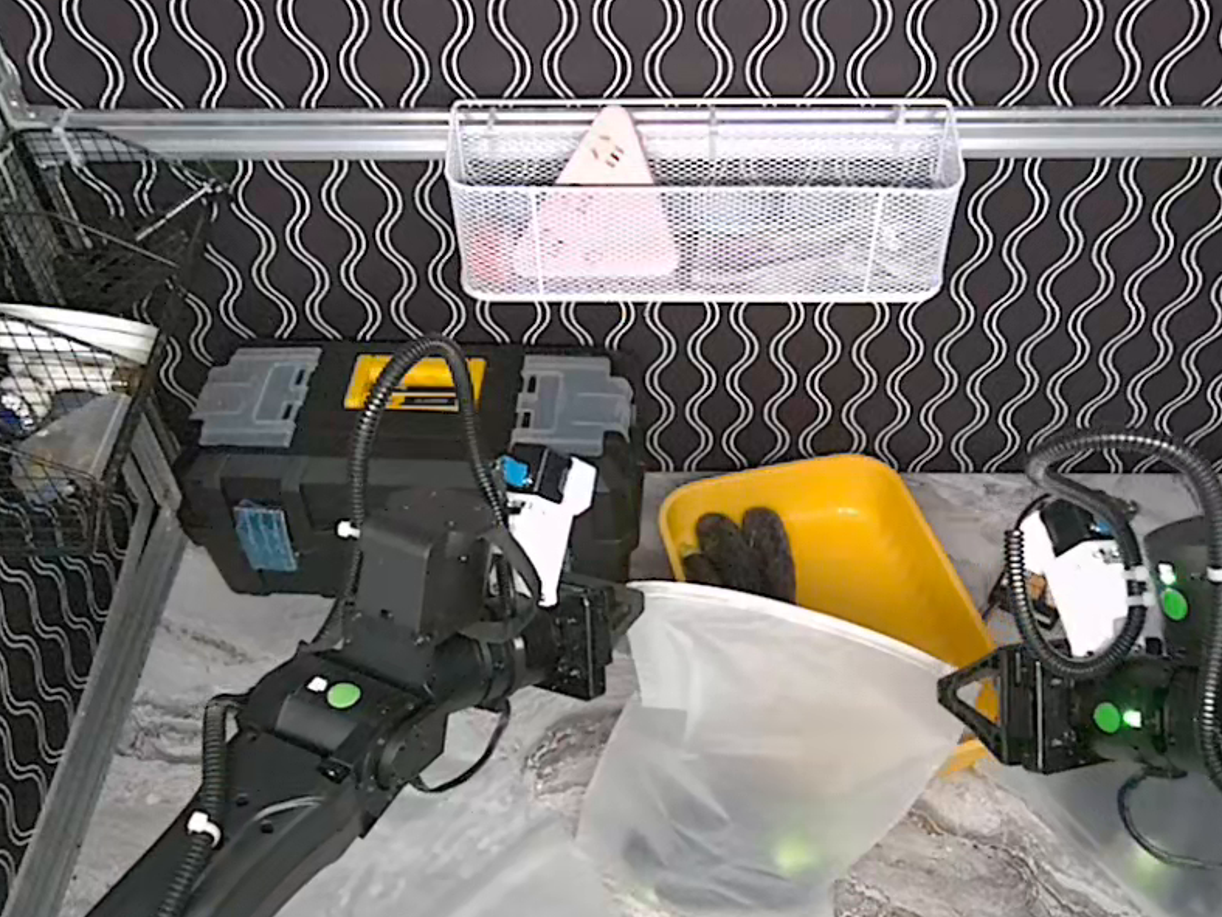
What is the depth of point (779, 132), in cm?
93.0
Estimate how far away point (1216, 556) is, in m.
0.502
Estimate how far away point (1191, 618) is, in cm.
52.1
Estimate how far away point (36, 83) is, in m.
0.932
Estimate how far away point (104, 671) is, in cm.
114.3
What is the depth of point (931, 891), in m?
0.944
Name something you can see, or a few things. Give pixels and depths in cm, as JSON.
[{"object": "white wire basket", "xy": [566, 199], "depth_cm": 91.7}, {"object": "pink triangular card", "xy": [602, 218], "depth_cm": 88.0}, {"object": "black wire basket", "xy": [11, 376], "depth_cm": 88.2}]
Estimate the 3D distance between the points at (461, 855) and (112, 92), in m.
0.688
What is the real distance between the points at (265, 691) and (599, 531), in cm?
49.1
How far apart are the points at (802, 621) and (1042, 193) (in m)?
0.511
